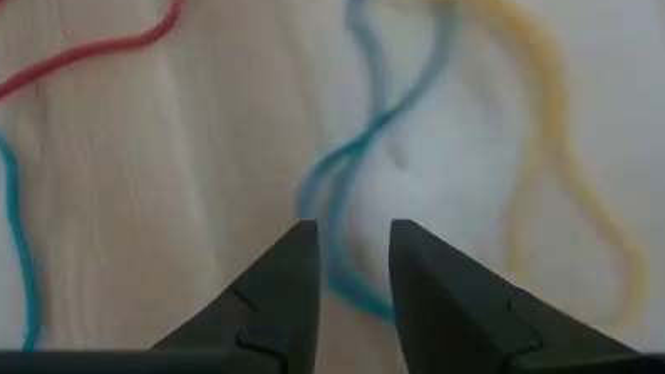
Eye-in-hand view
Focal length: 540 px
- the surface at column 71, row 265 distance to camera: 13 cm
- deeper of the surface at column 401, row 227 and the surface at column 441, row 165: The surface at column 441, row 165
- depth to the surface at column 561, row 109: 14 cm
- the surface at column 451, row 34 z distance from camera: 14 cm
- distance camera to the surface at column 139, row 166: 14 cm
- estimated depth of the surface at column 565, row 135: 14 cm
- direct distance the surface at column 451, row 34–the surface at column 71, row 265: 11 cm
